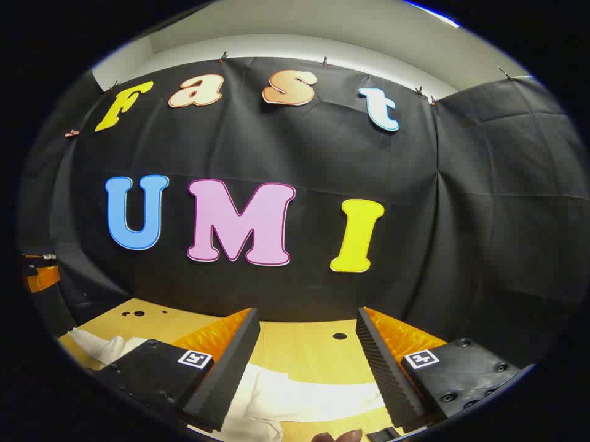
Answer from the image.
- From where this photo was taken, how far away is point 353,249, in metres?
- 0.741 metres
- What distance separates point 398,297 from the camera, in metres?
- 0.783 metres
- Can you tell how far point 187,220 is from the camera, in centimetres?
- 64.7 centimetres
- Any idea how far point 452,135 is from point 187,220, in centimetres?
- 137.7 centimetres
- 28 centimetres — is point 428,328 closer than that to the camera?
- no
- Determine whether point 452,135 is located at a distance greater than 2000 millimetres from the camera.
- no
